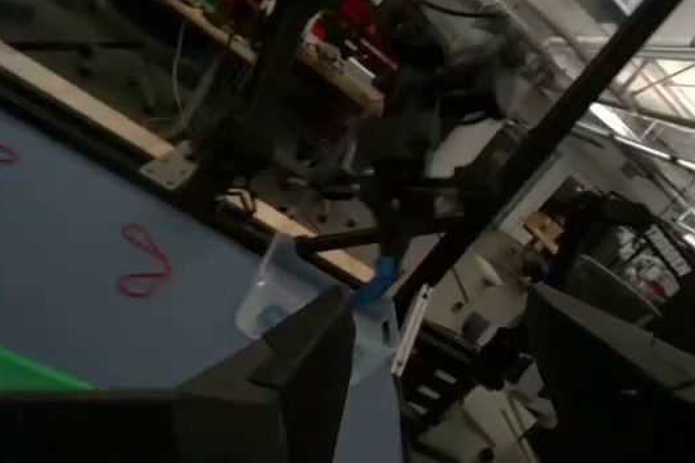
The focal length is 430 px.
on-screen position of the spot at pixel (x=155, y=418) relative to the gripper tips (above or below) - below
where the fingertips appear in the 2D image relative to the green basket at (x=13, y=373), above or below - above
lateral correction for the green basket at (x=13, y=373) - left
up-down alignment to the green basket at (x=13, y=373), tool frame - down: 0.120 metres
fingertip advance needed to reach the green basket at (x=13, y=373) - 0.122 metres
